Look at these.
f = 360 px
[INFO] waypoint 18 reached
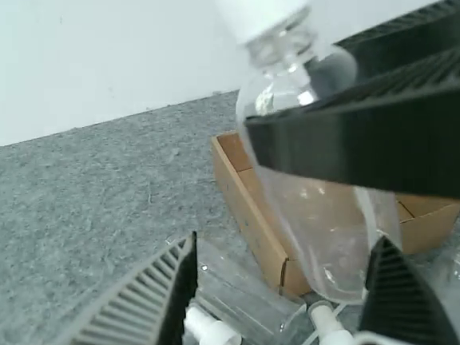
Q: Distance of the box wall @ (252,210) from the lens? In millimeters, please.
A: The camera is 239 mm from the box wall @ (252,210).
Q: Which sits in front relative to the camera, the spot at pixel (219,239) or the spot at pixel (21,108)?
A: Should be the spot at pixel (219,239).
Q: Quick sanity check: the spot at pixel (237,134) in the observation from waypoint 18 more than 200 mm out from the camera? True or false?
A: true
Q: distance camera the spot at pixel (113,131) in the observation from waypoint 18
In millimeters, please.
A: Its depth is about 393 mm.
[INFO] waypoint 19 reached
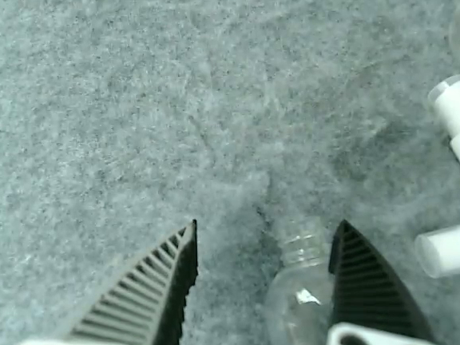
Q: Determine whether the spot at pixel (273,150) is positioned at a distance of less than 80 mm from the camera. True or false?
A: false
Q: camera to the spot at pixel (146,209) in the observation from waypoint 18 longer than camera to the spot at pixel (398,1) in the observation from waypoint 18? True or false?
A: false
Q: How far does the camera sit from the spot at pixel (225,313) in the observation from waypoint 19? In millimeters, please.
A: It's 140 mm away.
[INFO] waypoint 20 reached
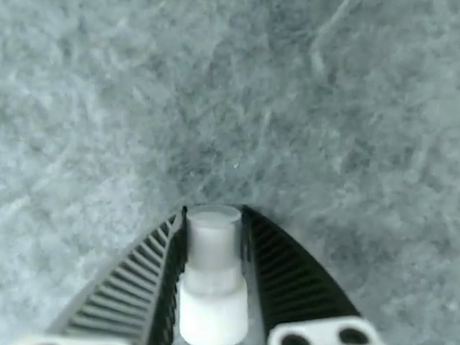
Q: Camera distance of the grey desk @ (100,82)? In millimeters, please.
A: Somewhere near 108 mm.
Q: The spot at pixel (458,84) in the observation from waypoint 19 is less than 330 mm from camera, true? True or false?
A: true
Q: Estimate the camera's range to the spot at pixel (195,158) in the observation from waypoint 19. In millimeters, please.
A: The depth is 157 mm.
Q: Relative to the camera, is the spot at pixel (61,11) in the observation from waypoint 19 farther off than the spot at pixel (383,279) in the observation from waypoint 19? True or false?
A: true
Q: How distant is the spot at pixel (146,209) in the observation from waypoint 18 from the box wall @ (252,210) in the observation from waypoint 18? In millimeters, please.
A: About 108 mm apart.
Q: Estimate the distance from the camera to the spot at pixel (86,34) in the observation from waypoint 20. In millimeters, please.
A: 104 mm or so.
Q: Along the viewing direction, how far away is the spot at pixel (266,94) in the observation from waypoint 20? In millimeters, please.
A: Depth: 108 mm.
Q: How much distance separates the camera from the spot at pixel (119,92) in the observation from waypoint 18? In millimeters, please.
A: That's 446 mm.
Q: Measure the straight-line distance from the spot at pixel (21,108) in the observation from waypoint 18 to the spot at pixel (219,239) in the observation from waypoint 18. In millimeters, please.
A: Roughly 296 mm.
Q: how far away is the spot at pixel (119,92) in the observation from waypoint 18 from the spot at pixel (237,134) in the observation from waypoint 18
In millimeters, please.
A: Best guess: 201 mm.
